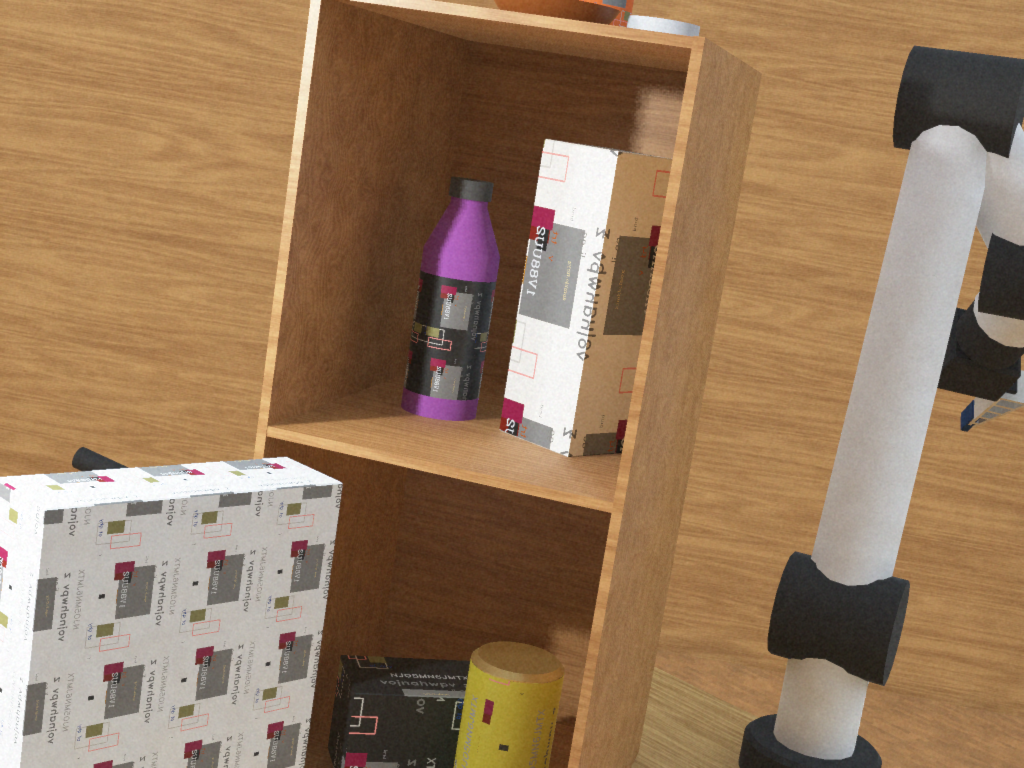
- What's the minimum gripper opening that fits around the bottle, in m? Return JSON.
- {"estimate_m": 0.052}
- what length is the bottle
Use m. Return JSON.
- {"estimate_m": 0.167}
